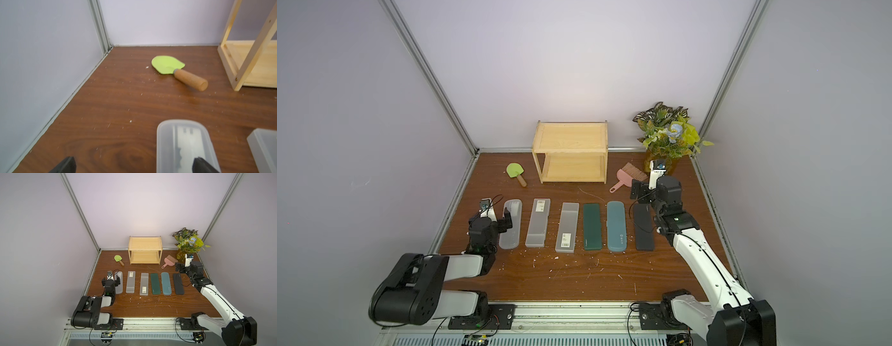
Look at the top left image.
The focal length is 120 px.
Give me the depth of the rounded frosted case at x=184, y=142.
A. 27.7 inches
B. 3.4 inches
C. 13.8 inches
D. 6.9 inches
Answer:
D
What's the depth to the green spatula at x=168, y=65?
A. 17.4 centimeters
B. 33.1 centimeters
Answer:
B
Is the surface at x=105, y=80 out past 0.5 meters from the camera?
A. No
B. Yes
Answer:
A
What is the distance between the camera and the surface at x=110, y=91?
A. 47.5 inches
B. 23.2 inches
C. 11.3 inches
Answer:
C
